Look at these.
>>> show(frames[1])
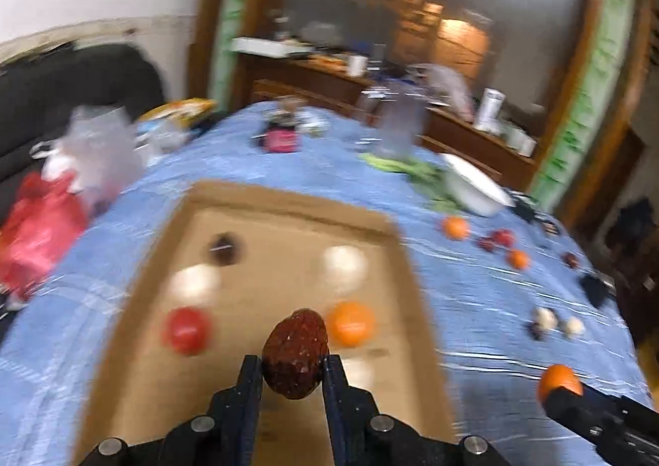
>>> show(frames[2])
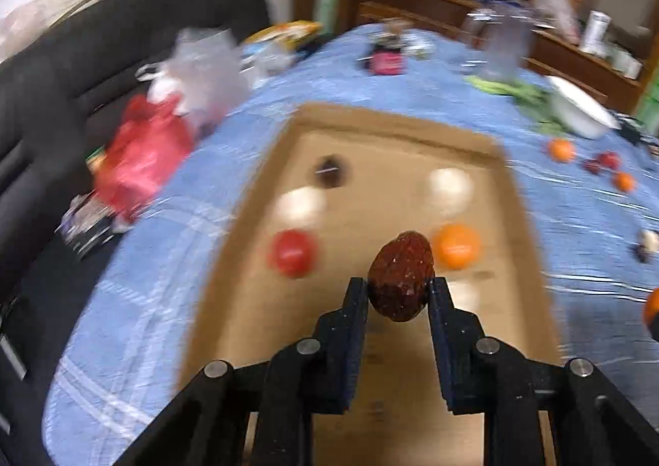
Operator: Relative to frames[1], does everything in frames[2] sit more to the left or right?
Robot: right
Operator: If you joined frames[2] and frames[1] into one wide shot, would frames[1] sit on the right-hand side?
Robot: yes
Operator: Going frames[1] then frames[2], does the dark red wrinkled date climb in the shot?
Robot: yes
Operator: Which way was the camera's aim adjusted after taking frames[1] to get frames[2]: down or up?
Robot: down
